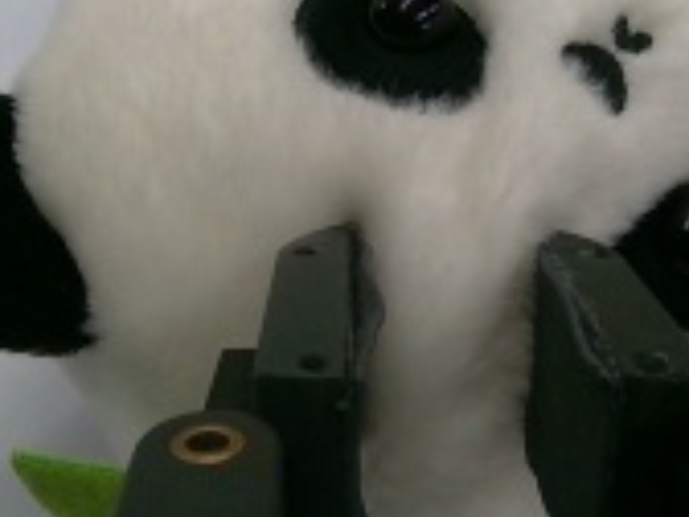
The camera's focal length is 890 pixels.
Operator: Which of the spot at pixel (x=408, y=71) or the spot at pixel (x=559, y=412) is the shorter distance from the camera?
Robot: The spot at pixel (x=559, y=412) is nearer the lens.
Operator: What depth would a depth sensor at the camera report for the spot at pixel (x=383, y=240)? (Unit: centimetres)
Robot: Estimated at 11.0 centimeters.
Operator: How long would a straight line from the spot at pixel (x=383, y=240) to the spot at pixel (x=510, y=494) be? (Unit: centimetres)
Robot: Somewhere around 3.4 centimeters.
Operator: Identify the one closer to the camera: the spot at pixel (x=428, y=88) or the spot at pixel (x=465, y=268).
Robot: The spot at pixel (x=465, y=268), I think.
